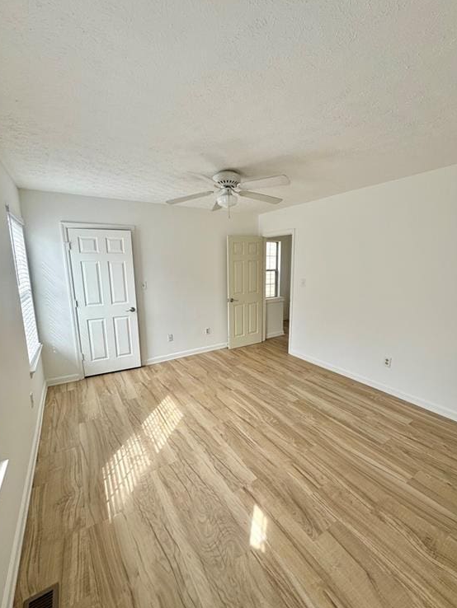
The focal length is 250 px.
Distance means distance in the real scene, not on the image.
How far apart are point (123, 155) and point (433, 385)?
3741 mm

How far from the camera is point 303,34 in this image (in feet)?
3.38

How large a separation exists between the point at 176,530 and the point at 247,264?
3.90 meters

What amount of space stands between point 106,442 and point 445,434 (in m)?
3.12

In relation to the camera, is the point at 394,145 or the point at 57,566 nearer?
the point at 57,566

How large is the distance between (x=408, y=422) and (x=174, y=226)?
12.8 feet

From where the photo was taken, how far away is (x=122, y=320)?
377cm

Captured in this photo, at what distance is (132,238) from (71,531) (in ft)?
10.7

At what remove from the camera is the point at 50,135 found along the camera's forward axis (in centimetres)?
179

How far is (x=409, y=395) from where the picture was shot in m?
2.88

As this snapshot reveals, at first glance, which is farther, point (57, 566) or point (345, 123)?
point (345, 123)

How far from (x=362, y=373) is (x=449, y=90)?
9.54 feet

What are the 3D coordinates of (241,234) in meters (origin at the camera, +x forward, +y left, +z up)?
(4.71, -0.23, 1.28)

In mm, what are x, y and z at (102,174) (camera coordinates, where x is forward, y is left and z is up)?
(2556, 1262, 1300)

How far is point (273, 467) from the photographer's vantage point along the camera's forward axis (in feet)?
6.47

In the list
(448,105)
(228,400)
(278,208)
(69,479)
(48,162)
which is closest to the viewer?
(448,105)

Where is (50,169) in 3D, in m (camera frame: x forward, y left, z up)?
(2.42, 1.69, 1.28)

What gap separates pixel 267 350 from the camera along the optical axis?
183 inches

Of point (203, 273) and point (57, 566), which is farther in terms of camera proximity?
point (203, 273)

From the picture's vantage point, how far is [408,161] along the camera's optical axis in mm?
2328

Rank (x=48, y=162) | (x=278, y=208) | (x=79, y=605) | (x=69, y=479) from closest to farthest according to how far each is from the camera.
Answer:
(x=79, y=605) < (x=69, y=479) < (x=48, y=162) < (x=278, y=208)

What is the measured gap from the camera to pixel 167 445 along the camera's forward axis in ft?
7.38

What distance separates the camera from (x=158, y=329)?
413 centimetres
